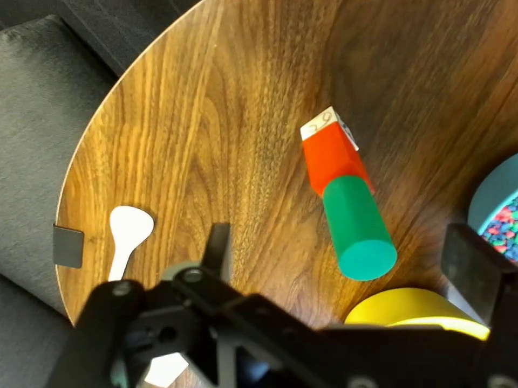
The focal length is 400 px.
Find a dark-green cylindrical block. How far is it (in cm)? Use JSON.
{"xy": [363, 246], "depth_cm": 18.8}
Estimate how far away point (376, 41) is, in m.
0.279
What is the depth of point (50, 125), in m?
1.021
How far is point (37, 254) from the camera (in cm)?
124.8
